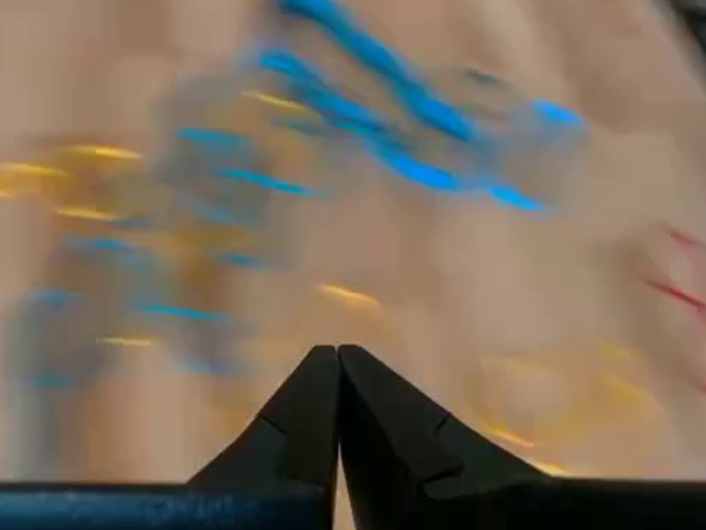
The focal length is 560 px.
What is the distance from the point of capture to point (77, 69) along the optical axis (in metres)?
0.28

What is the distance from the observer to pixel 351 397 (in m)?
0.09

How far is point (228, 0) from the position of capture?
1.074 feet

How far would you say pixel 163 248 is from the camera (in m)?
0.25

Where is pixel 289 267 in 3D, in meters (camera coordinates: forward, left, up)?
(0.258, 0.030, -0.001)

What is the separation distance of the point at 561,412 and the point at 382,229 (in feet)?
0.38

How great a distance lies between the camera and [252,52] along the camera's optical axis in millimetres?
313

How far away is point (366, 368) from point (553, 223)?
0.758 feet

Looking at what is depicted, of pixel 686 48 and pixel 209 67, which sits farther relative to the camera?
pixel 686 48

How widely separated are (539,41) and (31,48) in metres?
0.30

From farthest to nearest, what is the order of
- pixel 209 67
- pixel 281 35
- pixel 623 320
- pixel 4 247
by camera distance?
pixel 281 35 → pixel 209 67 → pixel 623 320 → pixel 4 247

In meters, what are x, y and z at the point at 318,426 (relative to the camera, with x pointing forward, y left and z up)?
(0.071, 0.005, -0.021)

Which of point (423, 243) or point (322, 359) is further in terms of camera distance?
point (423, 243)

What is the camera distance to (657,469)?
25.0 cm

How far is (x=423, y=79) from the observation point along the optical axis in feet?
1.07

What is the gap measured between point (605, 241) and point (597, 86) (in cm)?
10.9

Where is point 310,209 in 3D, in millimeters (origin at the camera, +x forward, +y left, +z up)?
(274, 22, 27)

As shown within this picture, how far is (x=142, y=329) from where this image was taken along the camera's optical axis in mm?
230

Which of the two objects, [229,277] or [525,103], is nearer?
[229,277]

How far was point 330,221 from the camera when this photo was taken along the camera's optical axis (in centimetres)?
27.3

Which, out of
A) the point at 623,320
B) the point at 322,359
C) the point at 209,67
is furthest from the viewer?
the point at 209,67

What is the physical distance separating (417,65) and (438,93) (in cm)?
2.2

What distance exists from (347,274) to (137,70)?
0.529 ft
